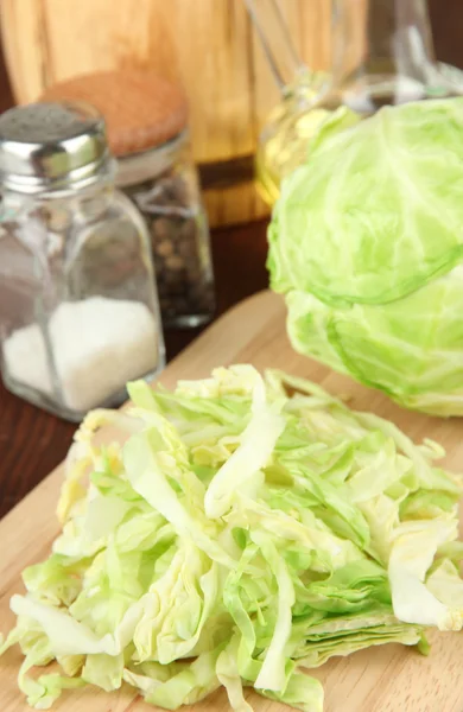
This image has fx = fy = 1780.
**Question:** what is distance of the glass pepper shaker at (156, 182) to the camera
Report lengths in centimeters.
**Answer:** Approximately 65 cm.

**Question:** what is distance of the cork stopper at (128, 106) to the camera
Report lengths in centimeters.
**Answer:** Approximately 63 cm.

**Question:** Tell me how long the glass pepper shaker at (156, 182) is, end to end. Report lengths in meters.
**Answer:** Roughly 0.10 m.

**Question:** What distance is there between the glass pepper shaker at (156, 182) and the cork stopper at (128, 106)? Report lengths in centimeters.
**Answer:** I'd say 3 cm.

